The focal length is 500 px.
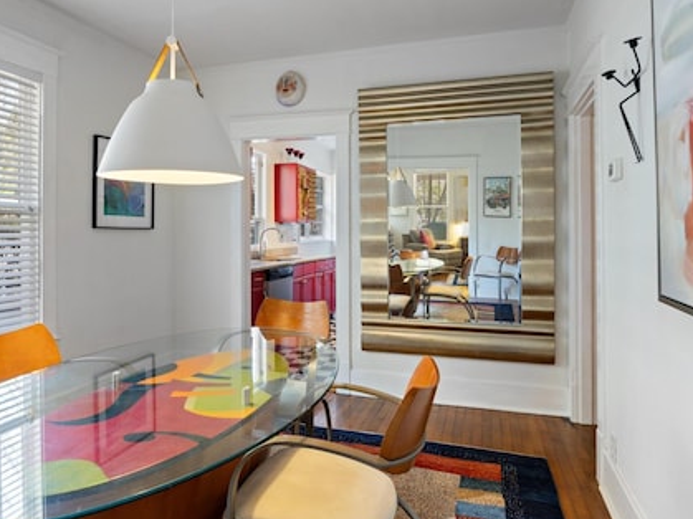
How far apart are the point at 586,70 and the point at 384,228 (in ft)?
5.68

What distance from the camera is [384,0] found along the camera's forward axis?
3003 mm

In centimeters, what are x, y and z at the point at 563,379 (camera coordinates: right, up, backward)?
(150, -83, -366)

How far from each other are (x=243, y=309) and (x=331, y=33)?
2367 mm

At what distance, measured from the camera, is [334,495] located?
1541 millimetres

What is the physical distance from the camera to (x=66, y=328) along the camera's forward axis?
126 inches

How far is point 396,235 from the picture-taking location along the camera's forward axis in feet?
12.9

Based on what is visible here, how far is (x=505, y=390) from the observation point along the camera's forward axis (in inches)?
148

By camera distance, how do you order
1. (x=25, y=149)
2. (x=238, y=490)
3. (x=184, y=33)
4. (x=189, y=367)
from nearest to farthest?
(x=238, y=490) → (x=189, y=367) → (x=25, y=149) → (x=184, y=33)

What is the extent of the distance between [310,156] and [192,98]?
6.15m

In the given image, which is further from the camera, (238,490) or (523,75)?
(523,75)

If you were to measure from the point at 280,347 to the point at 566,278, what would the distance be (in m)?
2.18

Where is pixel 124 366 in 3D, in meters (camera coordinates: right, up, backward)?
(-0.98, -0.47, -2.15)

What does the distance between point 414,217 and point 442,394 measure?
1356 millimetres

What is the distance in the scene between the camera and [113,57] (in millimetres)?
3517

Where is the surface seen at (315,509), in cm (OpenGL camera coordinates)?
(-10, -71, -146)

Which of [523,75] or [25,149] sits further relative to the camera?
[523,75]

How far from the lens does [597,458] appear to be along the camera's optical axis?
269 centimetres

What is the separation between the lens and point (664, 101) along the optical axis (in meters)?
1.60

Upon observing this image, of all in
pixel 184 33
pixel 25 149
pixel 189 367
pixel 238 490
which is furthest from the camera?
pixel 184 33

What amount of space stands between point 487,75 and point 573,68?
0.61m

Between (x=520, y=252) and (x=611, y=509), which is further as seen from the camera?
(x=520, y=252)

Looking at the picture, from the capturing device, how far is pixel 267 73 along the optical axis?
409cm
